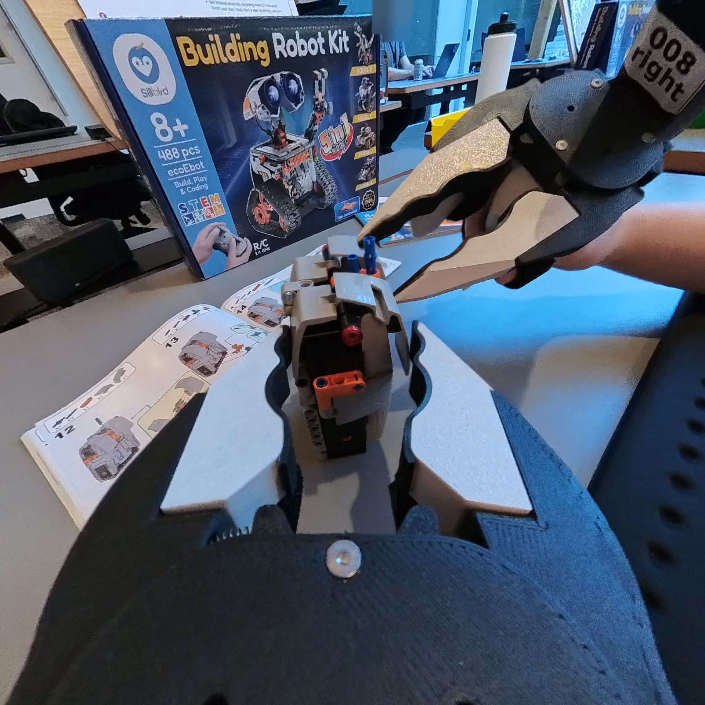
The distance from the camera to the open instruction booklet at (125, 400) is 23.6 cm.
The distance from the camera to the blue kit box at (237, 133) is 32.0 cm.
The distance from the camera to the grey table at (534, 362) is 23.8 cm.
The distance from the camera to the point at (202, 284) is 37.1 cm.
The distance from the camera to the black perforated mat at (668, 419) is 17.3 cm.
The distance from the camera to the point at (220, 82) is 29.0 cm.
